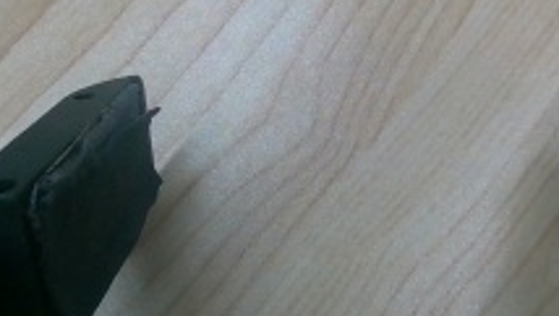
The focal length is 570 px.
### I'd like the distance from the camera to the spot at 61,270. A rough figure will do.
7 cm

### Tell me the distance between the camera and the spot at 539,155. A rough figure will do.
10 cm

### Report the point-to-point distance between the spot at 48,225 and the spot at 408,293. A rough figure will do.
6 cm

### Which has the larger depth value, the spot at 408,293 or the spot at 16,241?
the spot at 408,293

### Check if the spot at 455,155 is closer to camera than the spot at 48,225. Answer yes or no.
no

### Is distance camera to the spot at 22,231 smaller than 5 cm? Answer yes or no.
no

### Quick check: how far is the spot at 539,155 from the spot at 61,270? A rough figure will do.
8 cm

